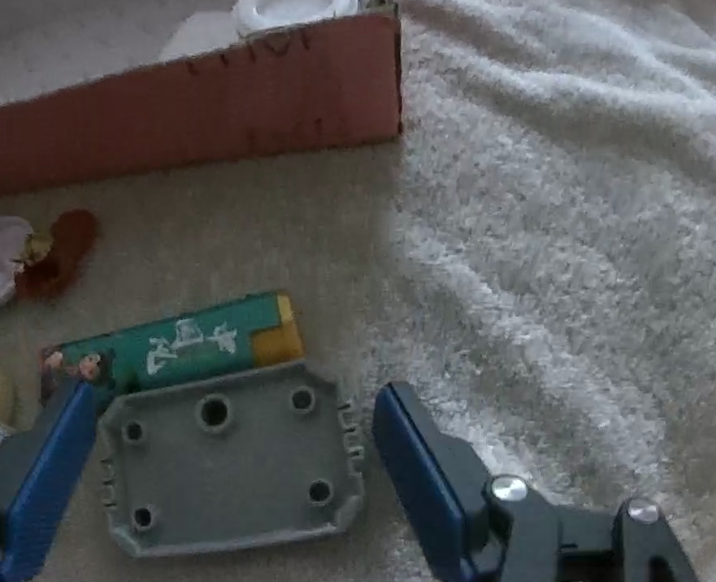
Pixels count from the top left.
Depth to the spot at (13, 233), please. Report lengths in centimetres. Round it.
16 centimetres.

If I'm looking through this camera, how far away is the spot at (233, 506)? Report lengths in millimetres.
Approximately 112 millimetres.

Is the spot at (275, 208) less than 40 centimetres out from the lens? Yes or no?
Yes

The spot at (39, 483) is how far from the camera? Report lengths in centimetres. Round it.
Depth: 7 centimetres.

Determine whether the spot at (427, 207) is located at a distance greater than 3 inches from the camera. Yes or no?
Yes

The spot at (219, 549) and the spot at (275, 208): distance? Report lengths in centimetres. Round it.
Estimated: 10 centimetres.

